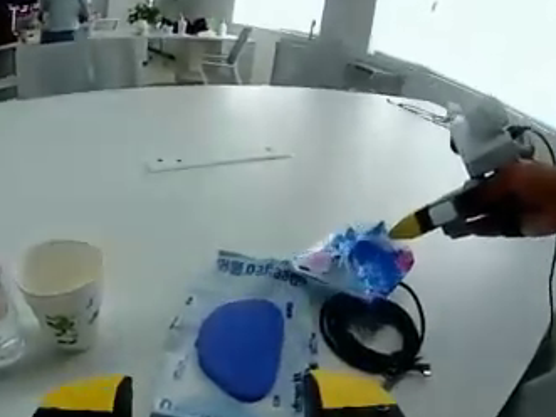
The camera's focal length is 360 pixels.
Operator: How much distance separates the camera from point x=506, y=137?
1: 0.308 metres 2: 0.537 metres
Robot: 1: 0.308 metres
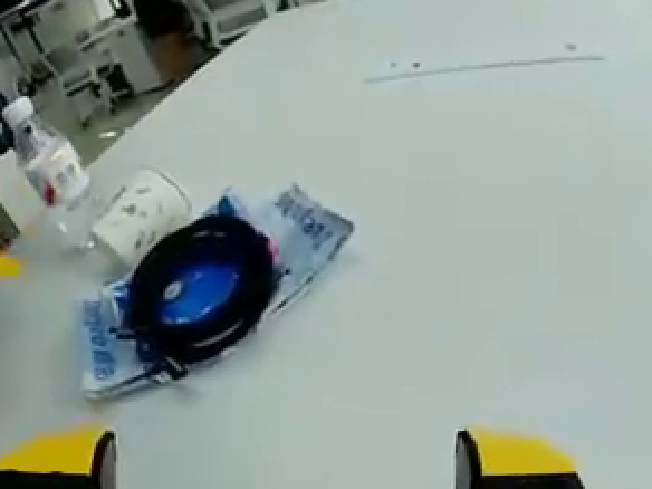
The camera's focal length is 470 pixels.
Operator: How much distance separates the camera from point x=512, y=262?
1: 0.560 metres 2: 0.275 metres 3: 0.135 metres 4: 1.140 metres
Robot: 2: 0.275 metres
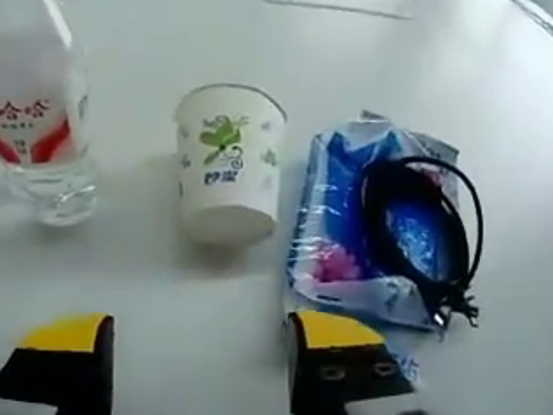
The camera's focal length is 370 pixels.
Operator: How much distance separates the camera from point x=470, y=89?
1: 0.447 metres 2: 0.236 metres
Robot: 1: 0.447 metres
